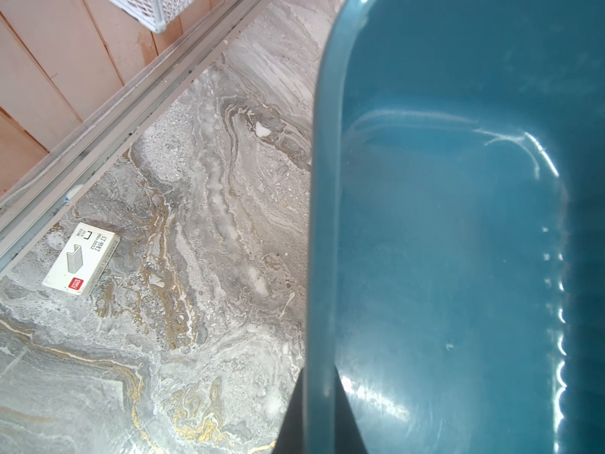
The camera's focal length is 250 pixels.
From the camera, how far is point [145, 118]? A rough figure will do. 30 cm
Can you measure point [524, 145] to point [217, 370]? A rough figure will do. 28 cm
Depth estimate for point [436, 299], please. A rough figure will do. 12 cm
